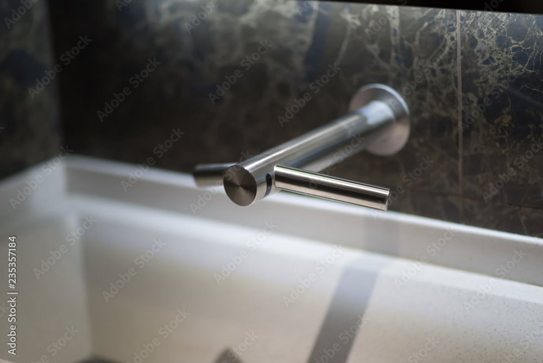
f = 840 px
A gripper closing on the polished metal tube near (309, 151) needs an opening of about 5 cm.
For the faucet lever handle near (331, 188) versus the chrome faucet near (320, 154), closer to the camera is the faucet lever handle.
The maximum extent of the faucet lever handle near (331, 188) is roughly 13 cm.
